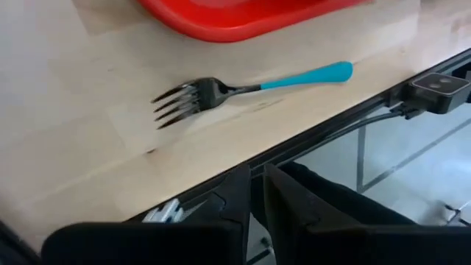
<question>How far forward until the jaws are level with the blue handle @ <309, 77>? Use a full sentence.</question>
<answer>Depth-wise, along the approach, the blue handle @ <309, 77> lies in front of the fingers by 5.3 inches.</answer>
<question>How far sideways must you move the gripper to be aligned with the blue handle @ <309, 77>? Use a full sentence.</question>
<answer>Measured sideways from the fingers, the position of the blue handle @ <309, 77> is 2.3 inches right.</answer>
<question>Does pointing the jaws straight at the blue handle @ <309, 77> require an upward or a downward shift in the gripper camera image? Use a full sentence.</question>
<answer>The gripper, to aim squarely at the blue handle @ <309, 77>, must move in the image up.</answer>
